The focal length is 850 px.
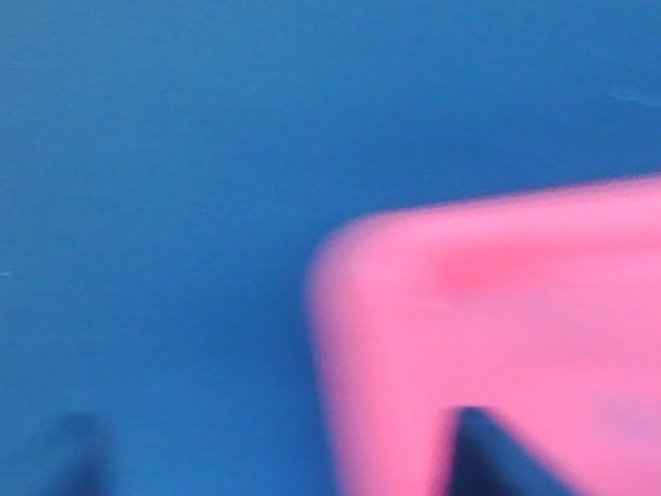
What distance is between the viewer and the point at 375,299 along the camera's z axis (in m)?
0.349

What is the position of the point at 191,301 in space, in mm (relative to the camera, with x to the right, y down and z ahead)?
(-63, 24, 380)

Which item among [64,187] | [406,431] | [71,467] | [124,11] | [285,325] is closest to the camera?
[71,467]

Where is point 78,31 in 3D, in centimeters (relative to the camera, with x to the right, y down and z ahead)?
(-13.3, -11.4, 44.2)

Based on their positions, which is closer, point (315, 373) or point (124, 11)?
point (315, 373)

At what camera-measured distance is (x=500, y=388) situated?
1.184 feet

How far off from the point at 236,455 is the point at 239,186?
0.418 ft

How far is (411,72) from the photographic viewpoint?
42.7 centimetres

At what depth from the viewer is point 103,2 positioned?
0.450 meters

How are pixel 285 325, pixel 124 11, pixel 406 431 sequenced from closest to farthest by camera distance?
pixel 406 431 < pixel 285 325 < pixel 124 11

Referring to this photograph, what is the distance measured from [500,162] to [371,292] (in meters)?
0.104

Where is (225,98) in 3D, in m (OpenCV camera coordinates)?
(-0.053, -0.075, 0.424)

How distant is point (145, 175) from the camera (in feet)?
1.334

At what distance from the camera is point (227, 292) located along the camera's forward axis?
0.381m

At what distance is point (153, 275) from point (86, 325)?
0.037m

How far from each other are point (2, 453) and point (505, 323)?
0.733 ft

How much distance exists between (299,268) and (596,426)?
141mm

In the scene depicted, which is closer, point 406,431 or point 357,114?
point 406,431

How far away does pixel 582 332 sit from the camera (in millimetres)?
370

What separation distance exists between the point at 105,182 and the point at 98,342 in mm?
81

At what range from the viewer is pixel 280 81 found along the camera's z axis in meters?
0.426

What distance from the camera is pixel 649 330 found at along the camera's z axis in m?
0.370
